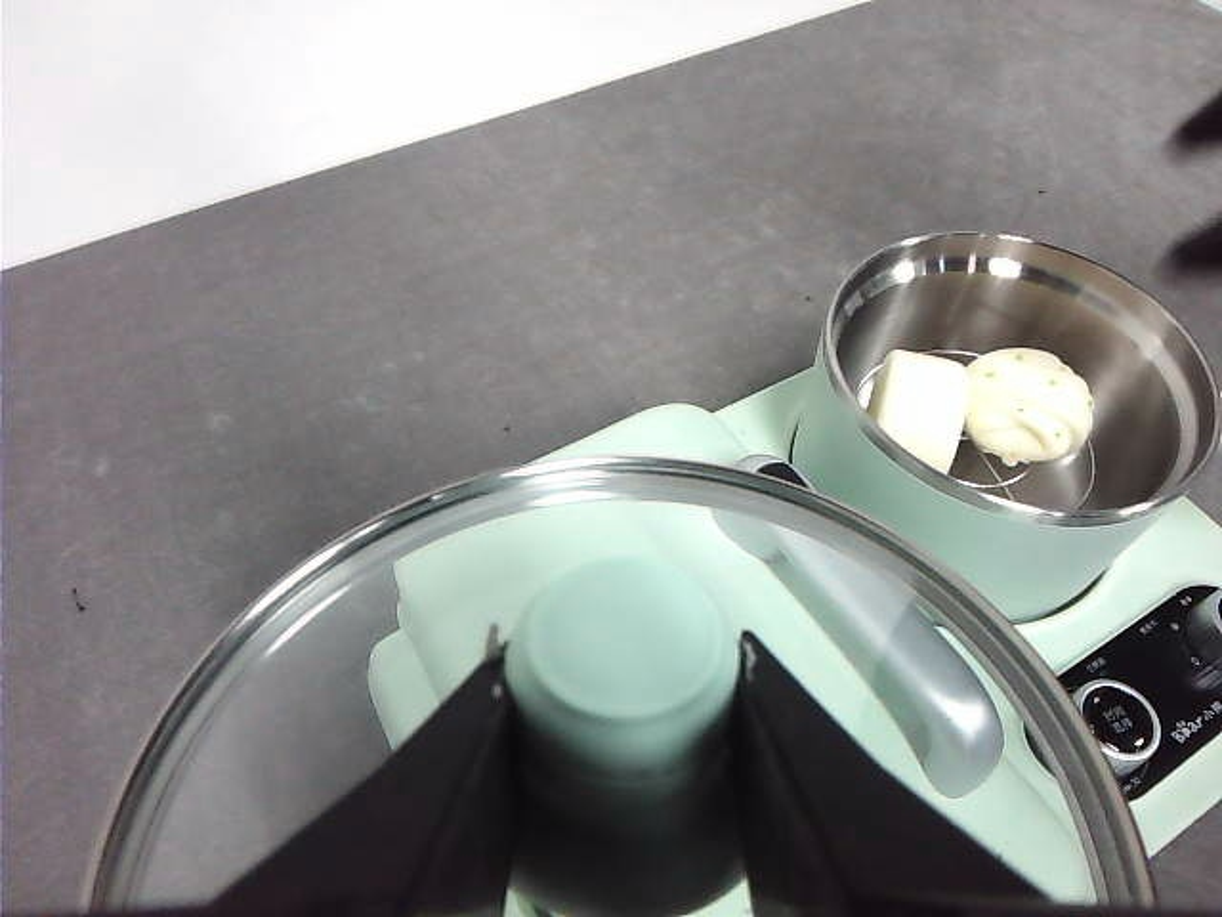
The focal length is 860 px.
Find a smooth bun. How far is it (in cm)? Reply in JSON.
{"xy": [919, 407], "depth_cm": 36.1}
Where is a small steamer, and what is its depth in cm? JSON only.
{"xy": [1012, 411], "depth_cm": 37.6}
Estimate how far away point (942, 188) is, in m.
0.66
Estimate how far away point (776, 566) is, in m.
0.20
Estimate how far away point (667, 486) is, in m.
0.19
